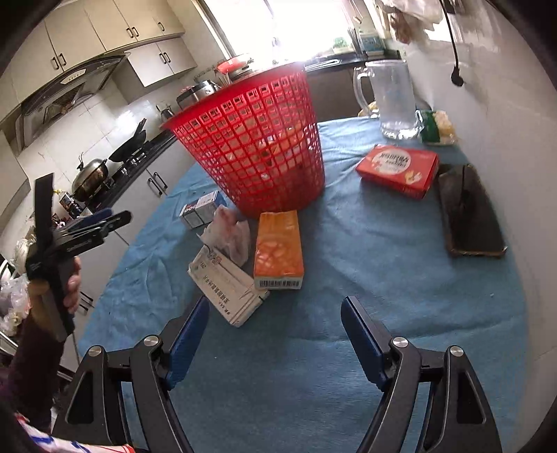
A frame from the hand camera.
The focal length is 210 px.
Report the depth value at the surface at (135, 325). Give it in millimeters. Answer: 261 millimeters
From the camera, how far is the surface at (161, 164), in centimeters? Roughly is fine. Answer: 110 centimeters
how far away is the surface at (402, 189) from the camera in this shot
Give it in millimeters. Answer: 222 millimeters
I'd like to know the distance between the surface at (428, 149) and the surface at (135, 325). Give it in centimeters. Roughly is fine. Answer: 55 centimeters
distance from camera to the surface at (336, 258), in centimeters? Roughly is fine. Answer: 22 centimeters
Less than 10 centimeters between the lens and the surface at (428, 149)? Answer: no
